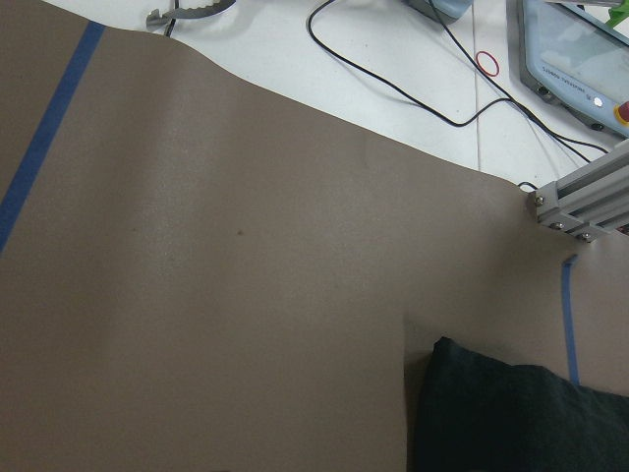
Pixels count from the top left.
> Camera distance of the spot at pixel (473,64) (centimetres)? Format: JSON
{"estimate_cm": 62.4}
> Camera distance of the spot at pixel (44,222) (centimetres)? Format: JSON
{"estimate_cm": 24.1}
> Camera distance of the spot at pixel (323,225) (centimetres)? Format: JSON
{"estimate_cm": 31.0}
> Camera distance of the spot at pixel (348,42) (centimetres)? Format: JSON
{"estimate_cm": 54.1}
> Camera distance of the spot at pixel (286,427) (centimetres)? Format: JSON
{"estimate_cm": 25.3}
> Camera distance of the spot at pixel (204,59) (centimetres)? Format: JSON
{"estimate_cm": 31.9}
